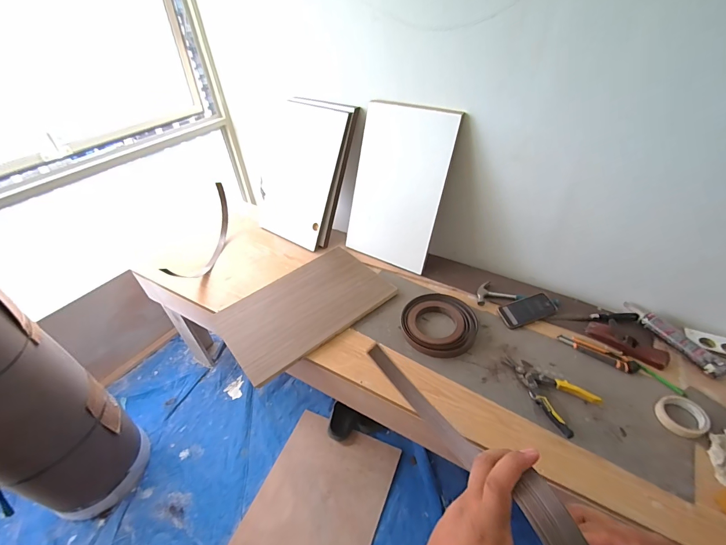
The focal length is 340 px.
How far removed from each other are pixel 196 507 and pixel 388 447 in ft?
2.51

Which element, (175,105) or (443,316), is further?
(175,105)

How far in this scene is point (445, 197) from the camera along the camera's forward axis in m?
1.29

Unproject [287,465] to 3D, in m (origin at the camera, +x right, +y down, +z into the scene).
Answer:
(-0.297, 0.765, 1.354)

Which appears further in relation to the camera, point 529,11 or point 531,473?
point 529,11

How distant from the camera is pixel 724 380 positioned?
882mm

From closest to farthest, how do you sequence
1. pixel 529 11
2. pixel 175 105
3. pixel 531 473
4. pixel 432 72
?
pixel 531 473, pixel 529 11, pixel 432 72, pixel 175 105

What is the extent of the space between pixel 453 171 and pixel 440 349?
0.64m

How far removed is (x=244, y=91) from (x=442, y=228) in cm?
128.5

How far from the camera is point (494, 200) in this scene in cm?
121.7

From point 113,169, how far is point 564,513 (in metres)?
2.06

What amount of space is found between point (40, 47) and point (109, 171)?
502 millimetres

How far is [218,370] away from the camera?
173.5 cm

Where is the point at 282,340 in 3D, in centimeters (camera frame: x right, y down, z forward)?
(-24.9, 20.8, 105.2)

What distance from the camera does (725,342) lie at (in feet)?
3.05

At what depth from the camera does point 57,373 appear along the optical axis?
1.07 metres

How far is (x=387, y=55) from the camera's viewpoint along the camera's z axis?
115.7cm

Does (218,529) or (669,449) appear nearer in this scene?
(669,449)

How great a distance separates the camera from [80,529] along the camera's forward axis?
1272mm

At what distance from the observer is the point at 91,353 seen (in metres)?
1.64

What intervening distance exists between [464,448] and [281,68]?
1530 millimetres

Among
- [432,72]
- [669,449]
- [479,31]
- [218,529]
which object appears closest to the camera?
[669,449]

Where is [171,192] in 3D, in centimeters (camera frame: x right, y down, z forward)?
(-104.9, -44.1, 187.9)
